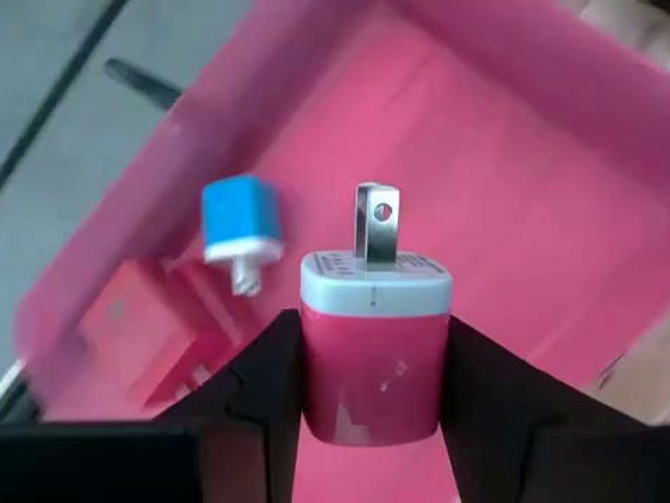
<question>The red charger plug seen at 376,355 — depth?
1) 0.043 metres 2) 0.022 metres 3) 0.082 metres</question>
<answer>3</answer>
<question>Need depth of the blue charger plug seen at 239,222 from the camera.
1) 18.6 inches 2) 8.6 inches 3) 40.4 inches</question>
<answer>2</answer>
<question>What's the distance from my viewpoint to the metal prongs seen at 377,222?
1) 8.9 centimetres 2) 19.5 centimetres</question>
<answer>1</answer>
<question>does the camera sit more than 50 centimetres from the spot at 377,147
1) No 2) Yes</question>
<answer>1</answer>
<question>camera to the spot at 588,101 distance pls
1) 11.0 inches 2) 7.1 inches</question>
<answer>2</answer>
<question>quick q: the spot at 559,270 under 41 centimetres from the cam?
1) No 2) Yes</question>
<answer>2</answer>
